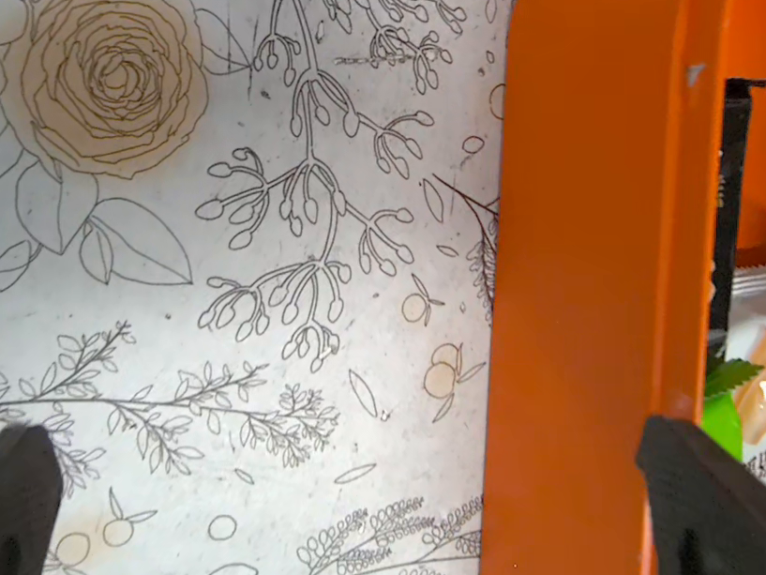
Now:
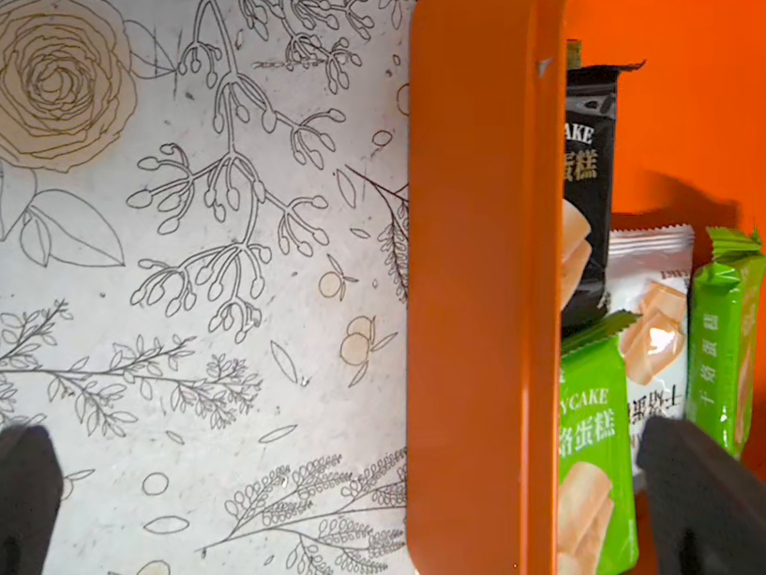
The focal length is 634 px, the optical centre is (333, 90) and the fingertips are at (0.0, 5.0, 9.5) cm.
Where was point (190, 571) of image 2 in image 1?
out of view
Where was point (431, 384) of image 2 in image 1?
[514, 422]
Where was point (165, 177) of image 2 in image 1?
[237, 186]
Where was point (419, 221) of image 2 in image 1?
[511, 238]
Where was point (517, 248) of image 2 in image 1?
[649, 270]
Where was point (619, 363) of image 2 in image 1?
[735, 420]
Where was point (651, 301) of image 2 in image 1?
[765, 350]
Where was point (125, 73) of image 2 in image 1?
[196, 68]
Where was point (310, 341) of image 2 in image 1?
[392, 371]
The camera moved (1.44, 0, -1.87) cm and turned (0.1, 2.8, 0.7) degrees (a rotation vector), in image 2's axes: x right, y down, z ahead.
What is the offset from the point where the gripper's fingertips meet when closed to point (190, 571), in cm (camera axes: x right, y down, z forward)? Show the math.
Same point in image 1: out of view, so can't triangulate
Depth by eye ≈ 16.9 cm
Right of the camera ≈ -3.8 cm
Down from the camera ≈ 12.0 cm
From the fingertips = (right, down, depth) − fingertips = (-3.8, 12.0, 16.9) − (0.0, 5.0, 9.5) = (-3.8, 7.0, 7.4) cm
Would closing now pinch that exact spot? no
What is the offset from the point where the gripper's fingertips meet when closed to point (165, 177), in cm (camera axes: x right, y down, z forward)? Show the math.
Same point in image 1: (237, 186)
Lens distortion: small
With the camera's turn undone = (237, 186) rotated by (-0.1, -2.8, -0.7) degrees = (206, 189)
Disparity in x = 206 − 165 = 41 px
Pixels from centre = 206 − 333 = -127 px
Depth = (focal length × move right − pixels from centre × move ahead) ÷ disparity = (634 × 1.44 − (-127) × (-1.87)) ÷ 41 = (912.96 − 237.49) ÷ 41 = 675.47 ÷ 41 = 16.5 cm
Right of the camera ≈ -4.4 cm
Down from the camera ≈ 2.1 cm
From the fingertips = (right, down, depth) − fingertips = (-4.4, 2.1, 16.5) − (0.0, 5.0, 9.5) = (-4.4, -2.9, 7.0) cm
Would closing now pinch that exact spot? no
